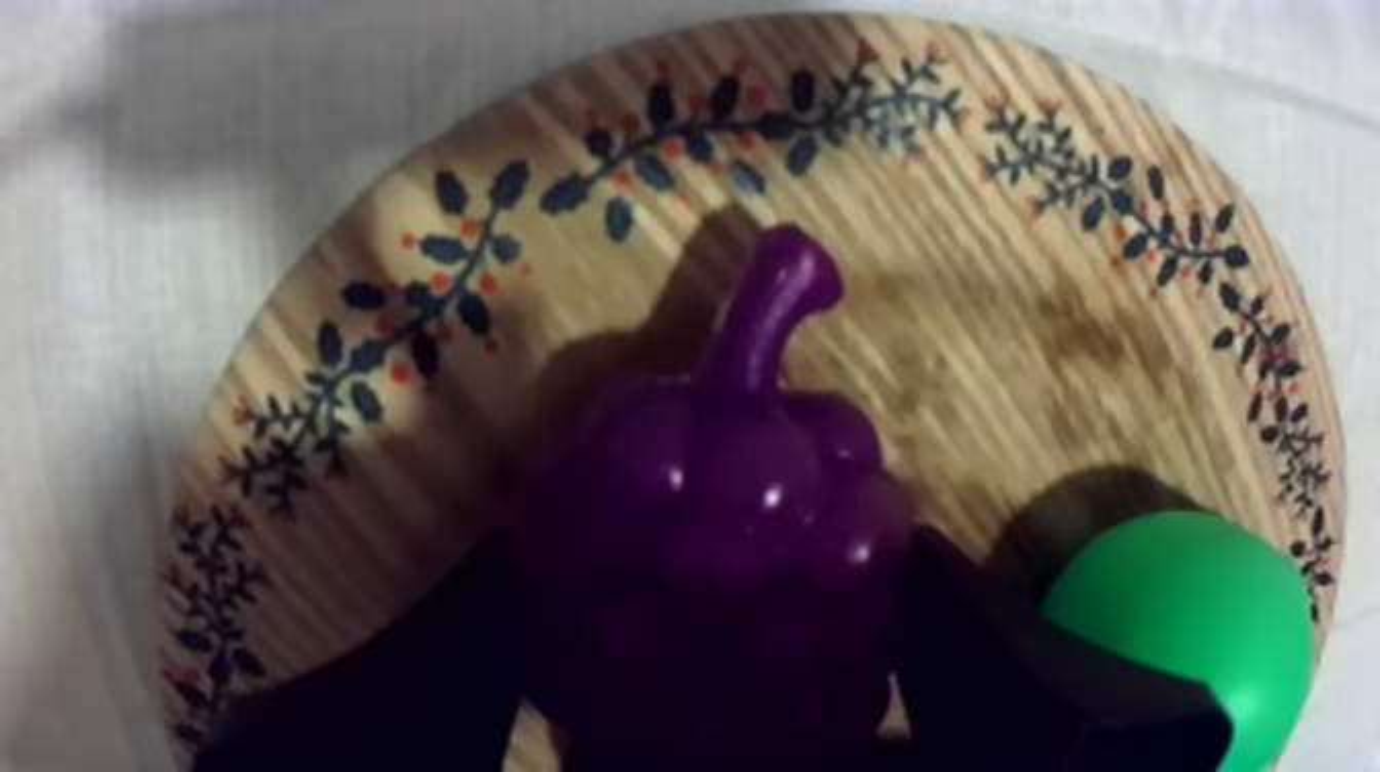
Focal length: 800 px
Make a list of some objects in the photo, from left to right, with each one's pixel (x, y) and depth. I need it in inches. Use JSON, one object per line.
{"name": "round wooden plate", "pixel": [1060, 321], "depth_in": 6.2}
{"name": "green ball", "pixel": [1204, 598], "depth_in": 5.0}

